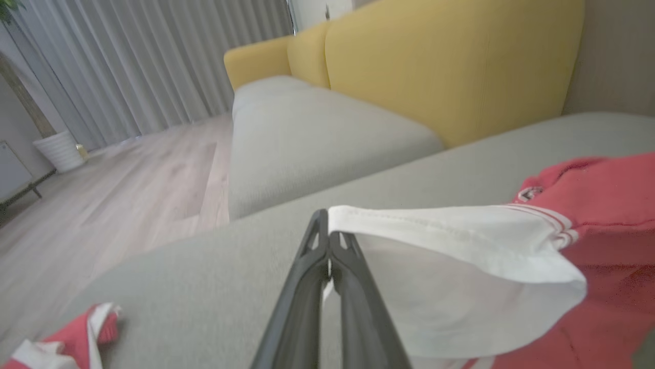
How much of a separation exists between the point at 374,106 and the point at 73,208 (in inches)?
79.70

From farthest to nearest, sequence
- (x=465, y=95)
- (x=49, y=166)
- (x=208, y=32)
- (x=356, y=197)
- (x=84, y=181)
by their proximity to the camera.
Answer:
(x=208, y=32), (x=49, y=166), (x=84, y=181), (x=465, y=95), (x=356, y=197)

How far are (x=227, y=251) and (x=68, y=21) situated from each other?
4000mm

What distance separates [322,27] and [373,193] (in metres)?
1.497

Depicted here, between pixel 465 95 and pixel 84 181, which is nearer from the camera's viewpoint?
pixel 465 95

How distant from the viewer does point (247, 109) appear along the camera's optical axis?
1248mm

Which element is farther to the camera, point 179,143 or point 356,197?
point 179,143

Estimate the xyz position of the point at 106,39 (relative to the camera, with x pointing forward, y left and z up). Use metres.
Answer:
(2.689, 2.512, 1.779)

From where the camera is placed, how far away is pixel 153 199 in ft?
4.752

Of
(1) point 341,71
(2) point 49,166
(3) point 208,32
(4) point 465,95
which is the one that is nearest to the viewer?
(4) point 465,95

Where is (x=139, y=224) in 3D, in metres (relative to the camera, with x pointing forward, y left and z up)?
(1.227, 0.940, -0.145)

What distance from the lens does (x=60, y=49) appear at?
102.48 inches

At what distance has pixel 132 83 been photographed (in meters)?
2.952

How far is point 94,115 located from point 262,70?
7.560 feet

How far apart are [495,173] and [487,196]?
6.3 centimetres

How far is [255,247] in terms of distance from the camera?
1.072 feet

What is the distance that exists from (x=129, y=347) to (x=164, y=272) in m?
0.105

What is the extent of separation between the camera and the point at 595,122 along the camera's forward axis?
0.453 m

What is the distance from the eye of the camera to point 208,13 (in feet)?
9.418

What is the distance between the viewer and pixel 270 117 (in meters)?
0.940

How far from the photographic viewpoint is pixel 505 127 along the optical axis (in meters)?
0.590

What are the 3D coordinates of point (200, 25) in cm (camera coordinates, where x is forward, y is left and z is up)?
(290.2, 151.4, 202.6)
